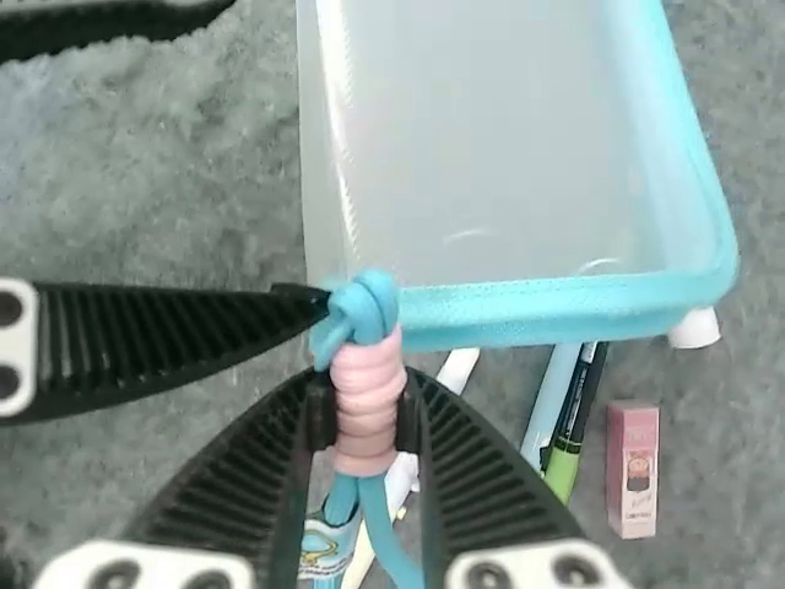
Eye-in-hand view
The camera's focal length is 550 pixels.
The maximum extent of the pink eraser is roughly 60 millimetres.
